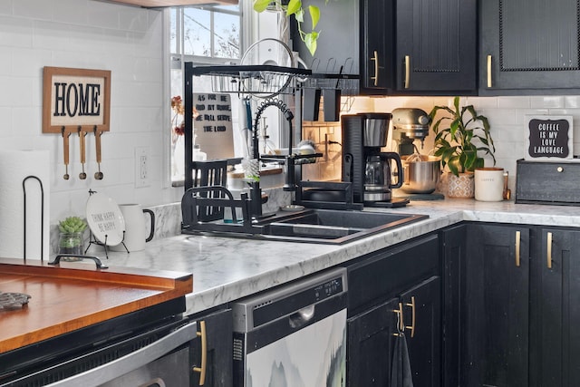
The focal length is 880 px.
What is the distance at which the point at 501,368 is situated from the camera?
4.06 m

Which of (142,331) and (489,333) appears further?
(489,333)

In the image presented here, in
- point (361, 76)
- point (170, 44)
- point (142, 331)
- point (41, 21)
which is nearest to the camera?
point (142, 331)

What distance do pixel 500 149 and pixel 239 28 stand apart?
1.66 meters

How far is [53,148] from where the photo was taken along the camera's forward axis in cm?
272

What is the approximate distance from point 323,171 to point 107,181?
162 cm

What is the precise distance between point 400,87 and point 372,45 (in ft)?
1.04

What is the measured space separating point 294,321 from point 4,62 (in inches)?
44.9

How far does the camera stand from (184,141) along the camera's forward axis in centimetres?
335

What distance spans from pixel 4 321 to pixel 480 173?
3143 mm

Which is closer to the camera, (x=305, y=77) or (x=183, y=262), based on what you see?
(x=183, y=262)

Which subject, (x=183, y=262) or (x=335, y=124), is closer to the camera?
(x=183, y=262)

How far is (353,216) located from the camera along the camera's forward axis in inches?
152

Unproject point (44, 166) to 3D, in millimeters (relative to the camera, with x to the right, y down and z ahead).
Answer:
(-681, -76, 2438)

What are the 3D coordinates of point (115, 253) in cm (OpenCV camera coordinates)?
(-56, 19, 283)

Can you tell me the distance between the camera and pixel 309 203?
398cm

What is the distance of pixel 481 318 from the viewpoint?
4074 millimetres

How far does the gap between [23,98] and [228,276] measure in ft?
2.72

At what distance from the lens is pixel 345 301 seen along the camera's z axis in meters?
2.91

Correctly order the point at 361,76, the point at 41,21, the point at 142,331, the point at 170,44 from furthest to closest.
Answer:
the point at 361,76 > the point at 170,44 > the point at 41,21 > the point at 142,331

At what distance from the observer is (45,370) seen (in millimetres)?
1687

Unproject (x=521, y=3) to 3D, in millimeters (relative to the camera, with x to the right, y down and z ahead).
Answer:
(1109, -912, 4203)

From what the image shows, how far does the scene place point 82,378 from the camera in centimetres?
173
